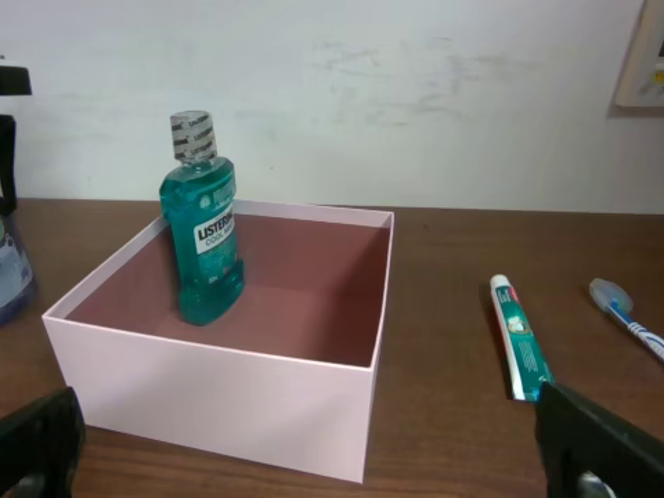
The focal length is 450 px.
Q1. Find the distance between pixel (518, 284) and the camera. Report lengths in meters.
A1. The depth is 0.47 m.

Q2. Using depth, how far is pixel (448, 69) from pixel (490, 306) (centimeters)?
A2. Close to 29 cm.

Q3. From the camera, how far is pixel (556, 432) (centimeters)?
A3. 9 cm or so.

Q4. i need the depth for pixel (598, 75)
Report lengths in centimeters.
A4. 55 cm from the camera.

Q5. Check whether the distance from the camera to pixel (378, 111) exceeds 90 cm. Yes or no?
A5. No.

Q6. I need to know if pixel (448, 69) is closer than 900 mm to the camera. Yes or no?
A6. Yes.

